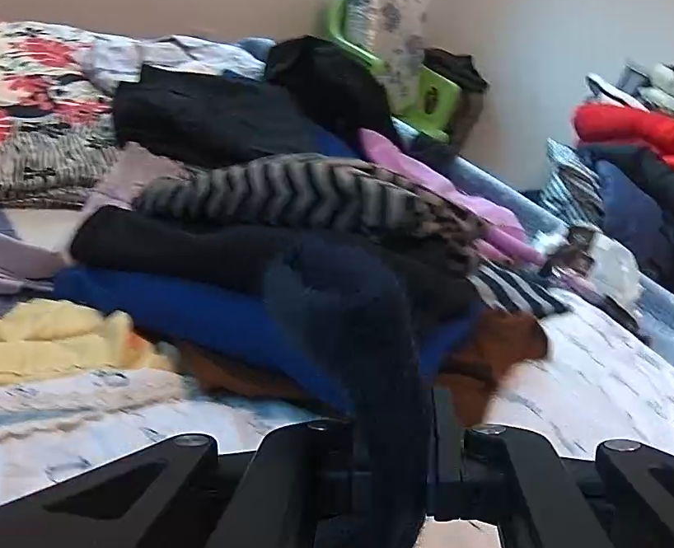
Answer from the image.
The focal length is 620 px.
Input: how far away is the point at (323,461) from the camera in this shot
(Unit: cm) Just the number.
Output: 10.1
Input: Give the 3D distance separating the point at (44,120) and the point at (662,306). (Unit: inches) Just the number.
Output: 38.3
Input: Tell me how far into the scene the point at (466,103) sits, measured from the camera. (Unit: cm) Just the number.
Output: 253.2
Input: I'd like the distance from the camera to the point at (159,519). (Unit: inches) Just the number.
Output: 2.9
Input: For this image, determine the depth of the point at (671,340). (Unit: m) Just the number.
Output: 0.891
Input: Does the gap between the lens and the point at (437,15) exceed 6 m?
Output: no
